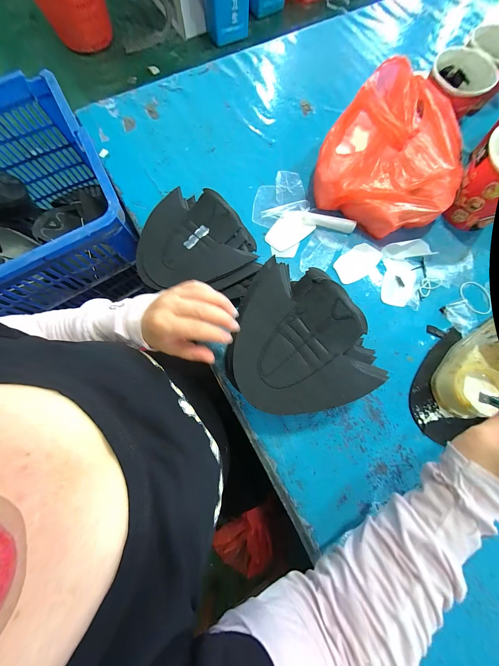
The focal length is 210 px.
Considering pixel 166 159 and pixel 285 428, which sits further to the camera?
pixel 166 159

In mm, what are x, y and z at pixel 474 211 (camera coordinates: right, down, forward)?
(391, -211, 373)

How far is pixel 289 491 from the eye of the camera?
0.314 metres

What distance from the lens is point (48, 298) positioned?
431 mm

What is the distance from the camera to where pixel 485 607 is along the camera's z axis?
292mm

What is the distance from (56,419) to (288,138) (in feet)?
1.973

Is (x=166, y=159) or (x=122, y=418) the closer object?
(x=122, y=418)

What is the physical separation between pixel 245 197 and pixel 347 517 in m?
0.560

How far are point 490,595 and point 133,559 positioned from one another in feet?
1.587

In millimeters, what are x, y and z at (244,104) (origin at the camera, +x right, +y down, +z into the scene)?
(-10, -486, 456)

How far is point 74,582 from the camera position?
0.405ft

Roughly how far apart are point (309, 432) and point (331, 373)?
122mm

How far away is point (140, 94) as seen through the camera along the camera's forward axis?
1.521ft

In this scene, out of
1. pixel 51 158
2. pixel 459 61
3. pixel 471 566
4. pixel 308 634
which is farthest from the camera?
pixel 51 158

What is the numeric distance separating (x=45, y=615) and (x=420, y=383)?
45.6cm

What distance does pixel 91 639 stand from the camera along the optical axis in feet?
0.379

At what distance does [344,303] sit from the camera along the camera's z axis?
0.272m

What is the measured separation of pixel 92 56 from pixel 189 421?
277.3cm

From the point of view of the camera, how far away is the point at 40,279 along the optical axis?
0.398 meters

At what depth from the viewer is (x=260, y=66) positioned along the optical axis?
0.490 m

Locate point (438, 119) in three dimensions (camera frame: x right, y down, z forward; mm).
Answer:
(286, -324, 326)

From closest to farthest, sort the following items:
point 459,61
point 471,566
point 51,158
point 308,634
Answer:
point 308,634 < point 471,566 < point 459,61 < point 51,158

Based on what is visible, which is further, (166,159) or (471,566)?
(166,159)
